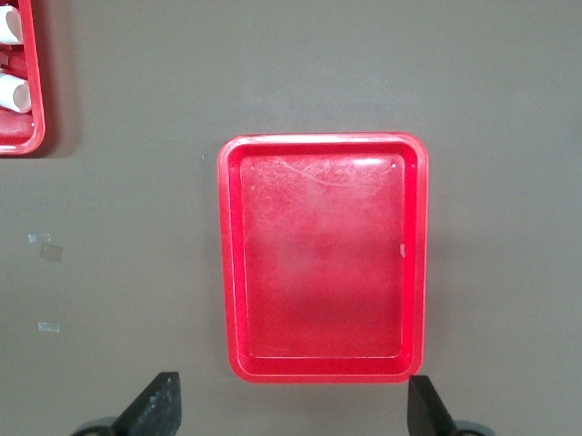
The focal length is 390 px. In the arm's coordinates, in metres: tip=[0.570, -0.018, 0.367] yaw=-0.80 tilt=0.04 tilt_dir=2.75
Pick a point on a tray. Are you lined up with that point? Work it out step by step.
Tray: pixel (324, 210)
Spot straight below the gripper: (323, 249)
Error right in the image ≈ 0.003 m
Error up in the image ≈ 0.053 m
Image right, in the arm's axes = (cos(yaw), sin(yaw)) = (cos(-0.80), sin(-0.80)) = (0.697, -0.717)
Image up, in the arm's axes = (-sin(yaw), cos(yaw)) = (0.717, 0.697)
Move = error right * image right + error up * image up = 0.003 * (0.697, -0.717) + 0.053 * (0.717, 0.697) = (0.040, 0.035) m
New position = tip + move = (0.570, -0.018) + (0.040, 0.035) = (0.610, 0.017) m
Length of the move = sqrt(0.040^2 + 0.035^2) = 0.053 m
Lined up (within 0.02 m)? 0.053 >= 0.02, so no
